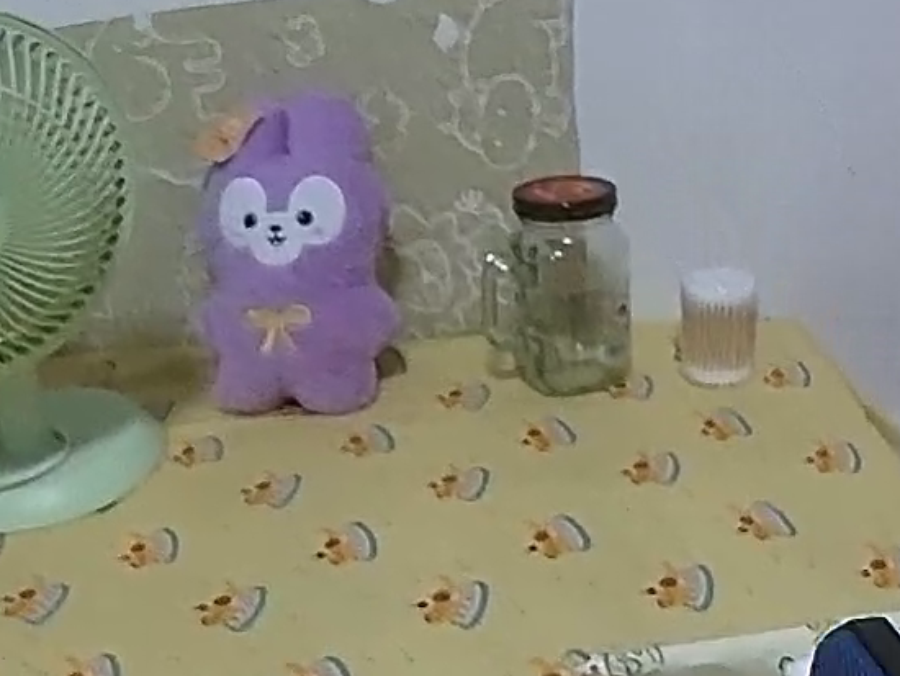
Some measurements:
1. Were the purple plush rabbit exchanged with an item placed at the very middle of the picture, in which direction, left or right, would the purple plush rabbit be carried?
right
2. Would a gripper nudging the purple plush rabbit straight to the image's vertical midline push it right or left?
right
